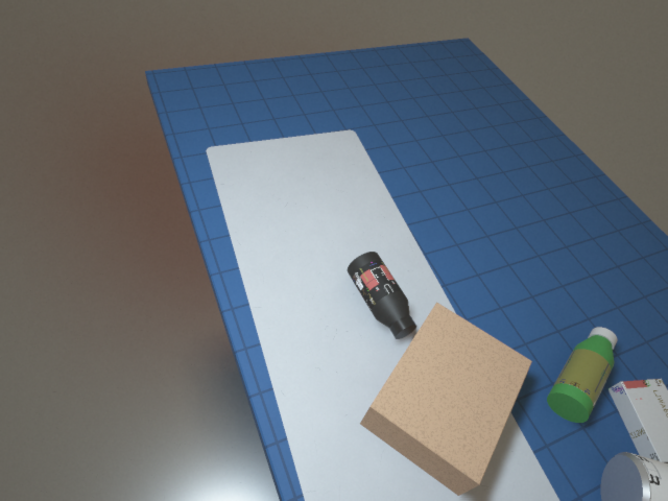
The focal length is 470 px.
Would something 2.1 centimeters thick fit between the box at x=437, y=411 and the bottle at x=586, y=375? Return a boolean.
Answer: True
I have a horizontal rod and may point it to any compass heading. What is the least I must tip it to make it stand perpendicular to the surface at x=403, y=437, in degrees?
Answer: 1°.
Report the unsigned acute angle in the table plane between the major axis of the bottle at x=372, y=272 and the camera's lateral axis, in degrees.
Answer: 63°.
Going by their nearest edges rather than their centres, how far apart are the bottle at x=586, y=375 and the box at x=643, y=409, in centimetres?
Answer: 1.4 centimeters.
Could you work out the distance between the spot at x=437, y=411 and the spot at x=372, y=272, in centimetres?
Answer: 18.1 centimeters.
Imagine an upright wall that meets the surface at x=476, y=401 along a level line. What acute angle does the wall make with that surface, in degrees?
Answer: 90°.
